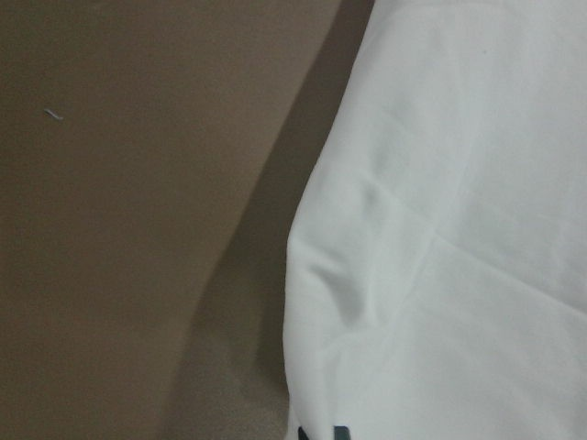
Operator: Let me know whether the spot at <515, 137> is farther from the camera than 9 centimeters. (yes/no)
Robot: Yes
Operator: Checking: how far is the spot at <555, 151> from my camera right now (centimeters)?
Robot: The distance between the lens and the spot at <555, 151> is 21.8 centimeters.
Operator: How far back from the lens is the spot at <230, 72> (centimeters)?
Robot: The depth of the spot at <230, 72> is 18.3 centimeters.
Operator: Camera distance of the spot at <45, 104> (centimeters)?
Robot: Relative to the camera, the spot at <45, 104> sits at a depth of 16.9 centimeters.
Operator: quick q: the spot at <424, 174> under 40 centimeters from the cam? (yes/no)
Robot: Yes
